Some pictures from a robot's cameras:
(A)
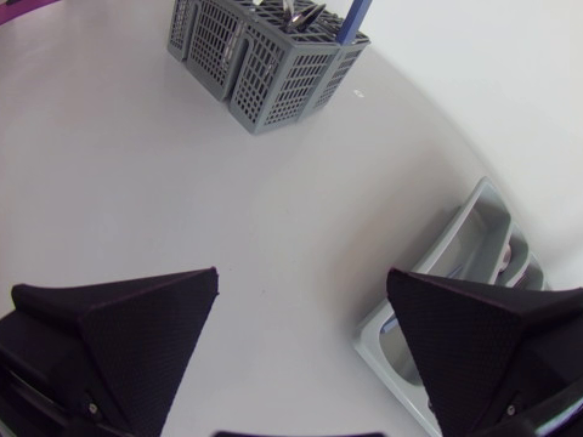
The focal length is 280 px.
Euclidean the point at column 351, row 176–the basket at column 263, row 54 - 17.1 cm
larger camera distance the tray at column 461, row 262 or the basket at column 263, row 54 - the tray
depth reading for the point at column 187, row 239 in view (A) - 21.2 cm
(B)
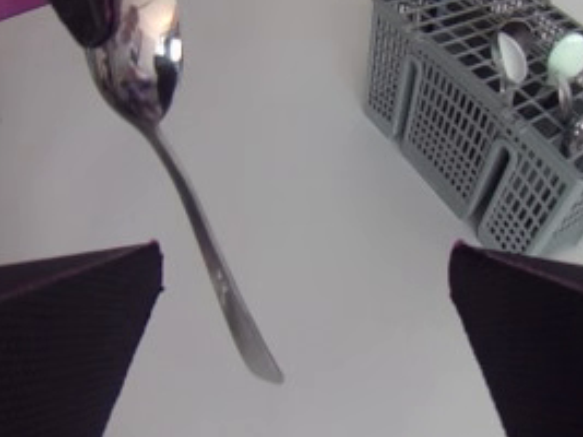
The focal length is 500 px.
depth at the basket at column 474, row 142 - 31.6 cm
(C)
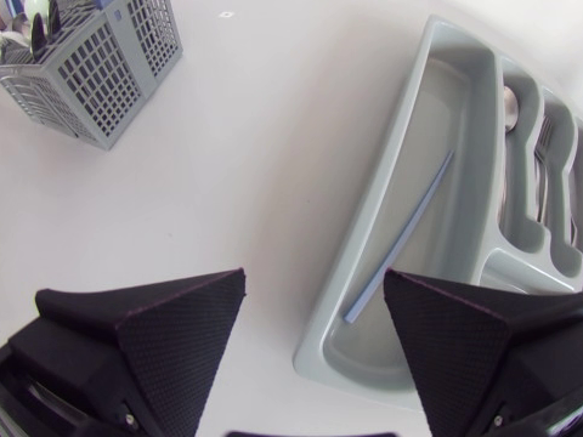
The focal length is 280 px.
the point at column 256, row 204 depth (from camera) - 20.3 cm
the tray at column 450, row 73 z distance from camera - 25.2 cm
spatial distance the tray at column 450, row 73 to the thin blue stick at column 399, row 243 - 22.6 cm
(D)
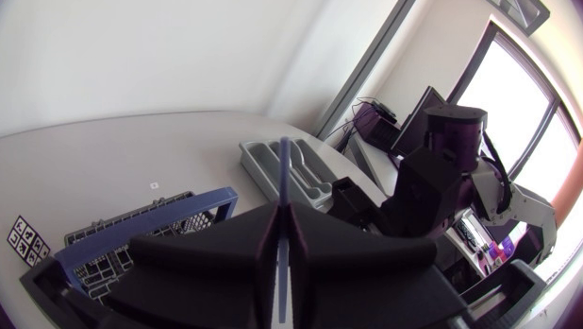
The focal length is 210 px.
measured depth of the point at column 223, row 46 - 57.6 cm
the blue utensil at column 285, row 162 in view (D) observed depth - 9.8 cm
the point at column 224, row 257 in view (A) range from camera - 21.7 cm
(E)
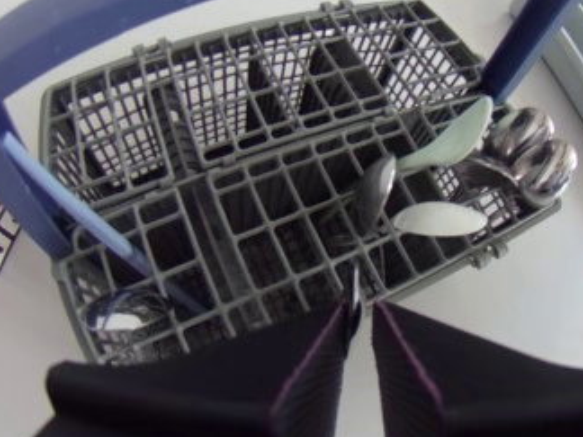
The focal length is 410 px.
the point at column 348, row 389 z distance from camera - 24.3 cm
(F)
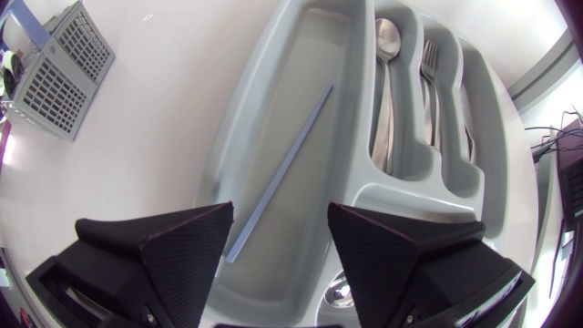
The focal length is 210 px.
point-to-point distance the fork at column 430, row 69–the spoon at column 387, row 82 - 8.7 cm
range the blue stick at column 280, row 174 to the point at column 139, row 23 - 34.3 cm
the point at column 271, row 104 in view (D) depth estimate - 98.5 cm
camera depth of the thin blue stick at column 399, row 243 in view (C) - 18.9 cm
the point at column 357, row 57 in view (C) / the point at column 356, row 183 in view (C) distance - 15.7 cm
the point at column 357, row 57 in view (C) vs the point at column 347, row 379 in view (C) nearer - the point at column 347, row 379 in view (C)
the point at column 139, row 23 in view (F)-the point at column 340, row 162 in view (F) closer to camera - the point at column 340, row 162 in view (F)
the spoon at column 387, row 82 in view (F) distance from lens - 18.6 cm
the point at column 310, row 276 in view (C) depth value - 18.7 cm
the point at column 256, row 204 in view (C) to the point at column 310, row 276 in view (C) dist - 6.5 cm
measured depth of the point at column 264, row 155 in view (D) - 62.5 cm
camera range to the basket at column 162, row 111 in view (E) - 16.7 cm
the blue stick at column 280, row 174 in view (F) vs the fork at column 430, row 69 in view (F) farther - the fork
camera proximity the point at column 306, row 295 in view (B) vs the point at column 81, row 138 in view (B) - the point at column 306, row 295 in view (B)
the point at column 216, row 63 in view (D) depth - 60.7 cm
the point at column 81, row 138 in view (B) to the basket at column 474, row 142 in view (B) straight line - 33.6 cm
